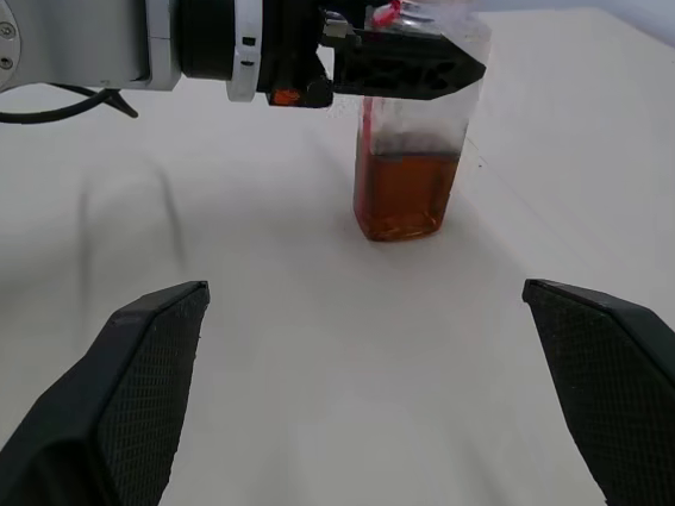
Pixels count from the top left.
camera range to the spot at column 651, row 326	74 millimetres
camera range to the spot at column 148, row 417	68 millimetres
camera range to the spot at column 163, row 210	313 millimetres
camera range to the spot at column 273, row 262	283 millimetres
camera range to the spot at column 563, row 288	92 millimetres
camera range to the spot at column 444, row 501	194 millimetres
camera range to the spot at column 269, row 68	202 millimetres
